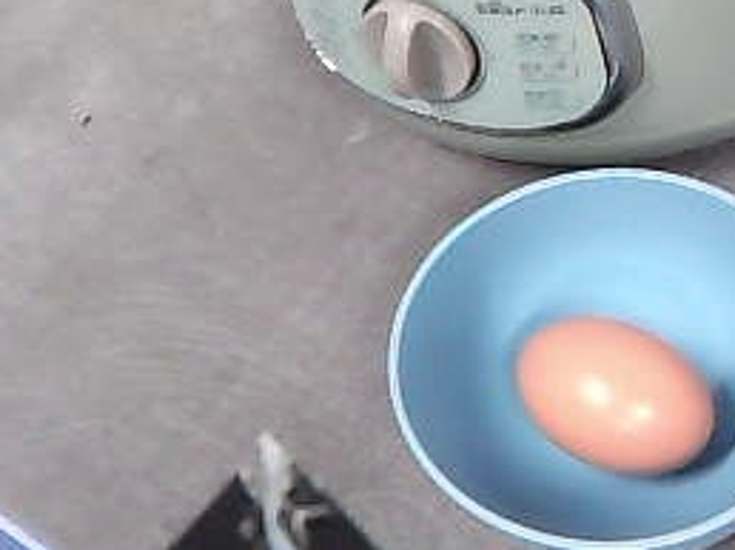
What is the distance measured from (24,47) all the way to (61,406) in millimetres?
194

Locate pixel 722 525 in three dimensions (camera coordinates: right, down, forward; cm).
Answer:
(8.8, 6.2, 32.9)

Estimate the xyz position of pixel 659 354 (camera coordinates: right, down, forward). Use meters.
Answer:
(0.084, 0.023, 0.380)

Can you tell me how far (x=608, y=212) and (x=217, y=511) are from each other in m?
0.300

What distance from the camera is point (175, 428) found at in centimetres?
44.7

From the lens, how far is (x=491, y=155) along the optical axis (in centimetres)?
45.1

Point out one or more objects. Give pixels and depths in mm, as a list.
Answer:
- plate (480, 292): 404 mm
- brown egg (619, 391): 373 mm

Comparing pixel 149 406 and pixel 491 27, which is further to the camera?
pixel 149 406

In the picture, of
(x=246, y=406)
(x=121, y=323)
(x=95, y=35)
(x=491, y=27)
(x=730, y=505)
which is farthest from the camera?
(x=95, y=35)

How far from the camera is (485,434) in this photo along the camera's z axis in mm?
397

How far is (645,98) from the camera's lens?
402 millimetres

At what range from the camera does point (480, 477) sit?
38.4 centimetres

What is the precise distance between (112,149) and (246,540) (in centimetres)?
43.3

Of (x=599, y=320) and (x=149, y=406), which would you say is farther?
(x=149, y=406)

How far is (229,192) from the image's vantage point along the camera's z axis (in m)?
0.499

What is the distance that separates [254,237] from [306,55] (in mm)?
90

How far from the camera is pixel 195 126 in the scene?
0.522 m

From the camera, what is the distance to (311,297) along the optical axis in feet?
1.523
